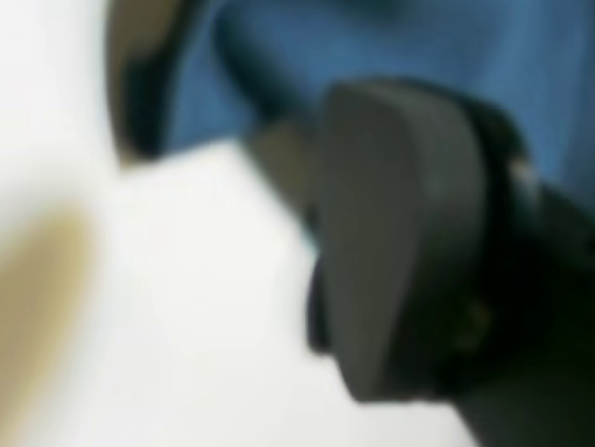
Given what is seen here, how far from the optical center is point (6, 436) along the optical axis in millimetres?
131

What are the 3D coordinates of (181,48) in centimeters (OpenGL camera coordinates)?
(-2.3, 3.4, -14.6)

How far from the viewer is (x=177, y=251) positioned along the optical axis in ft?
0.52

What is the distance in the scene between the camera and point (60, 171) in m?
0.13

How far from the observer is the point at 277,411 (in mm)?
196

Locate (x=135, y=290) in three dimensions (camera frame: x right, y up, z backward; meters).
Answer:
(-0.033, -0.014, -0.151)

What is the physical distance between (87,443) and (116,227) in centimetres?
4.3

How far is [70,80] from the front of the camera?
0.13 meters

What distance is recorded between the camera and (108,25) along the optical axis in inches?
5.39

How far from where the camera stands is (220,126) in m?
0.16

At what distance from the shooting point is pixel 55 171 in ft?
0.43

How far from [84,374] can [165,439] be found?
0.03m

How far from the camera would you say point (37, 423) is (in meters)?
0.14

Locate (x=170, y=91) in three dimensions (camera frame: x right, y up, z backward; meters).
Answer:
(-0.025, 0.026, -0.146)
